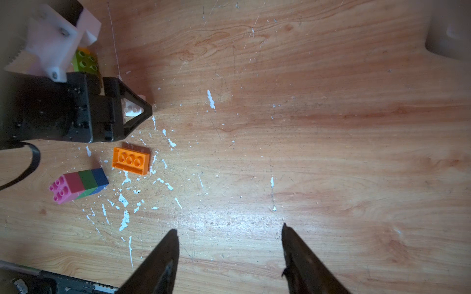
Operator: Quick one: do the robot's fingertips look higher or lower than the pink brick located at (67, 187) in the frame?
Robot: lower
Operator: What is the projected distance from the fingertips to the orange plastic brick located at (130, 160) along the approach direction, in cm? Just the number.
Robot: 17
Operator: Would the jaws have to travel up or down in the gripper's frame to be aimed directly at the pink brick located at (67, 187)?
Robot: down
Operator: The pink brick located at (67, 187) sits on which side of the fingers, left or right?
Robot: left
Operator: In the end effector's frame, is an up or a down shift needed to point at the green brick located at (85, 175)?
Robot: down
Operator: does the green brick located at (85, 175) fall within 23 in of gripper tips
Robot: yes
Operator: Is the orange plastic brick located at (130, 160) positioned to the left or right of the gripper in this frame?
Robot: left
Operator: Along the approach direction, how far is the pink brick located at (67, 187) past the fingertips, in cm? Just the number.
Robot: 13
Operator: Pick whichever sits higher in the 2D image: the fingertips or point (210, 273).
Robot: the fingertips
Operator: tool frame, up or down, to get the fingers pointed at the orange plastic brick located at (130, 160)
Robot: down
